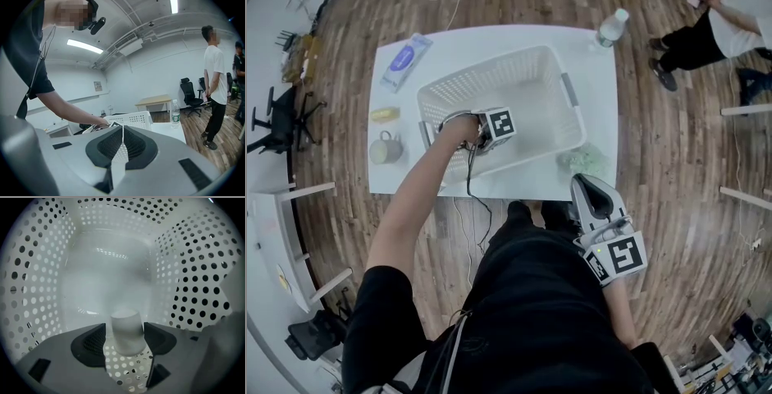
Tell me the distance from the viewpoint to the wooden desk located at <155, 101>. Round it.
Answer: 1.4 m
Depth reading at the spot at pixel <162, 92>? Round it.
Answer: 2.1 m
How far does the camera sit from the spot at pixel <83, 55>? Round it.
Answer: 2.0 m
